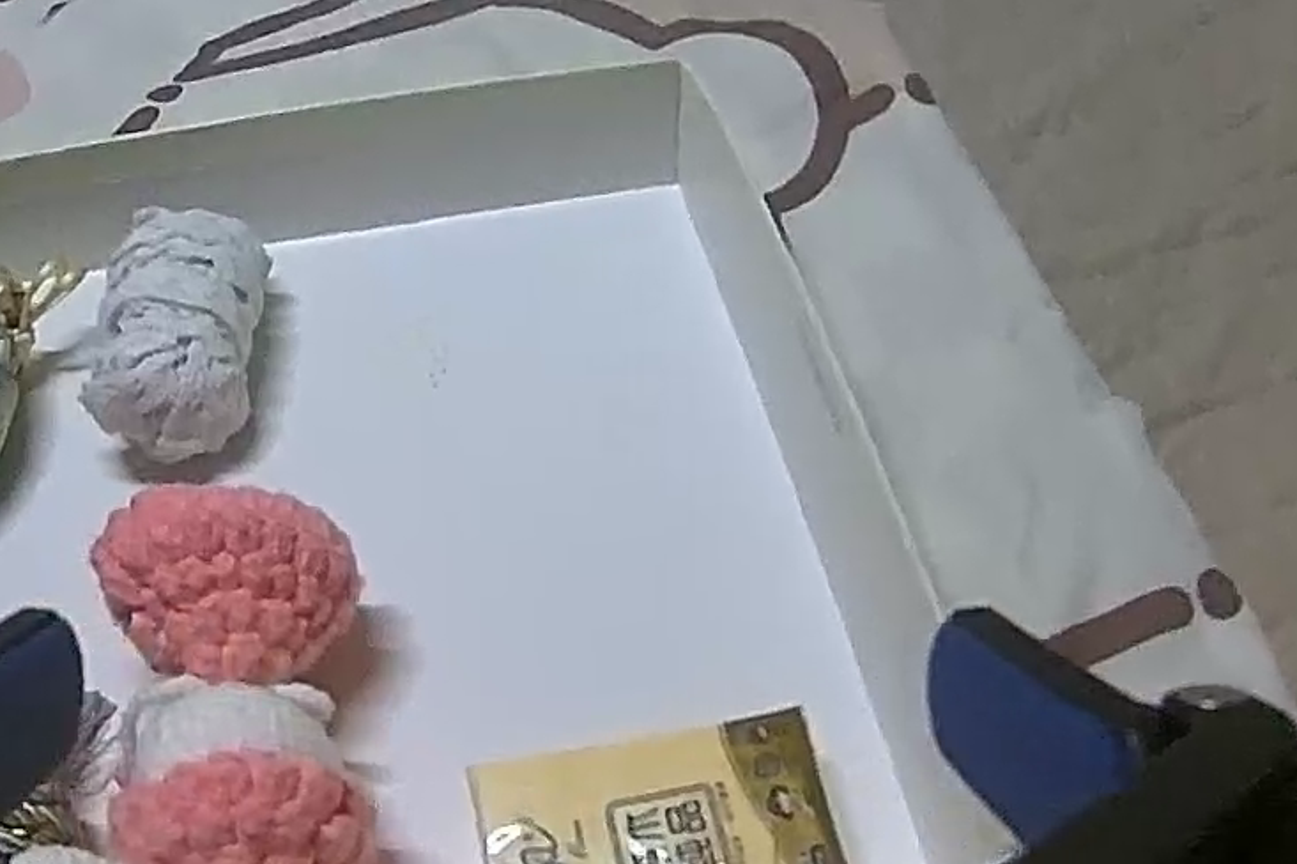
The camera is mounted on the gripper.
Q1. If the pink crochet toy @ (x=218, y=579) had to be moved to sit on the centre marker, should it go left or right?
a. left b. right
A1. b

Q2. If this image were split down the middle into two tiles, which tile would lack the pink crochet toy, right or left?
a. right b. left
A2. a

